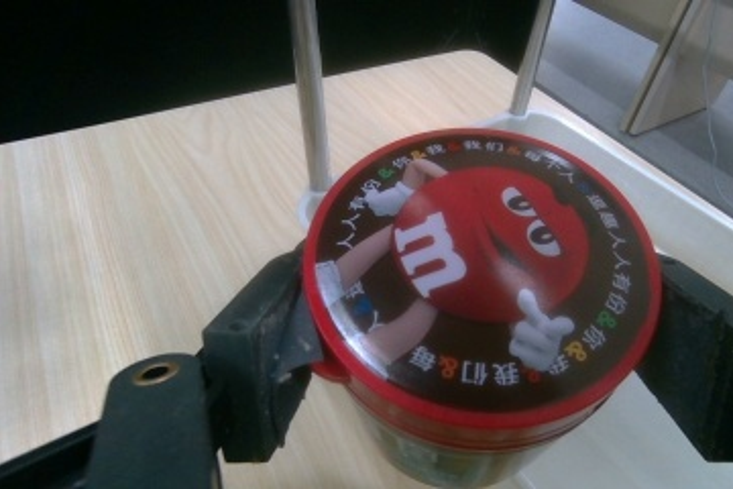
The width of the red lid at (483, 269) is 6 centimetres.
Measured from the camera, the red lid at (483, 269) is 8 centimetres away.
